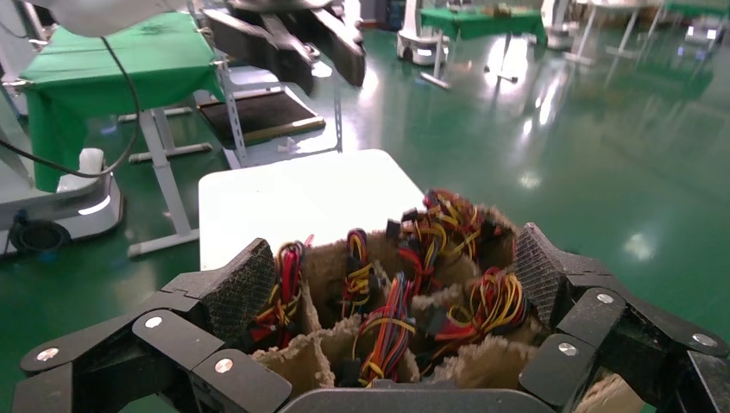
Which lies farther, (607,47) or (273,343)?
(607,47)

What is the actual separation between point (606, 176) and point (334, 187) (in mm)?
2217

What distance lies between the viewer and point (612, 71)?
4.421 metres

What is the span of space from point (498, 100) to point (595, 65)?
2099 millimetres

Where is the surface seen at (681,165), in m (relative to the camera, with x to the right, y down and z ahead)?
(2.247, -0.295, 2.630)

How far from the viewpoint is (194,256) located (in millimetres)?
1723

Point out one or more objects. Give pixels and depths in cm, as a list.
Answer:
- box [481,366]: 37.4 cm

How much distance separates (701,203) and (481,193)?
4.423 feet

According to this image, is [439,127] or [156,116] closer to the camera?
[156,116]

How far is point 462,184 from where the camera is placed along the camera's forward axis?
2.338 meters

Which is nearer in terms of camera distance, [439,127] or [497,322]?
[497,322]

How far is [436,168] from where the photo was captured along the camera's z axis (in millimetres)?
2484

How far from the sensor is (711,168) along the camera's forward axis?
8.590 feet

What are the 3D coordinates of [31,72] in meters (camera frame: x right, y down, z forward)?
(-1.085, -0.436, 1.229)

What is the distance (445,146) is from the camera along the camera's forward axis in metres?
2.747

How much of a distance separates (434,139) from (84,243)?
2.243 m

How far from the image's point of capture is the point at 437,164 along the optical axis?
2.540 meters

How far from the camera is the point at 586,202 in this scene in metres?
2.228
